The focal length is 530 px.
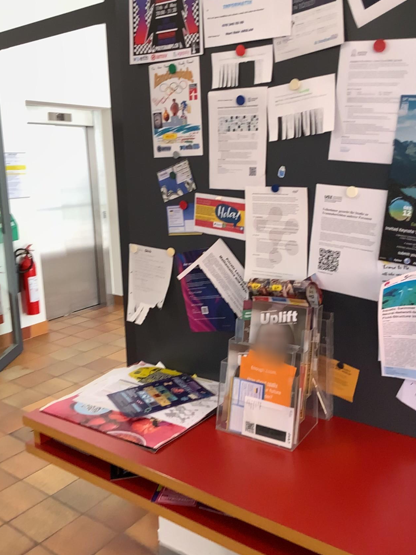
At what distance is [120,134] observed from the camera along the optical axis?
187 cm

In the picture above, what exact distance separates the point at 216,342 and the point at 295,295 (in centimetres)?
40

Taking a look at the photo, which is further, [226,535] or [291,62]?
[291,62]

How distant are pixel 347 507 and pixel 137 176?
4.07 ft

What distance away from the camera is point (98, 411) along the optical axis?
63.2 inches

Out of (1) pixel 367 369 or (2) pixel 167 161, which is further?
(2) pixel 167 161

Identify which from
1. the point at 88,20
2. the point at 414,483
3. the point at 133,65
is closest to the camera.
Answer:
the point at 414,483

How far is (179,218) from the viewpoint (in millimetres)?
1786

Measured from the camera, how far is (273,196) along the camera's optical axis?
5.08 ft

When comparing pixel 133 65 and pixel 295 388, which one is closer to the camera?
pixel 295 388

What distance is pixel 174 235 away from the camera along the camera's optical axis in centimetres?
181

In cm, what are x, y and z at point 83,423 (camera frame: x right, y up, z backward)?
(-36, -42, -154)

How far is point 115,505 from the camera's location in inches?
102

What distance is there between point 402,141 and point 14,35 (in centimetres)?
233

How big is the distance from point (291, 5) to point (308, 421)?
115cm

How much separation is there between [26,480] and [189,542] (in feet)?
3.64

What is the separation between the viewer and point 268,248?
160 cm

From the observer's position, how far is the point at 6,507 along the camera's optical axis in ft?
8.61

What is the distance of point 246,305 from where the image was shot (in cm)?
158

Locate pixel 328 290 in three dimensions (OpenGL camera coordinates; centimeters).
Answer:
(34, -4, -150)

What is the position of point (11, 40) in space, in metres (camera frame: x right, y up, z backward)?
(-1.06, 1.28, -2.80)

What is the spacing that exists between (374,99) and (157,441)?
1.06 m

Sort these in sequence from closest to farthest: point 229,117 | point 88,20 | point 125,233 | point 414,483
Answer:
point 414,483 → point 229,117 → point 125,233 → point 88,20
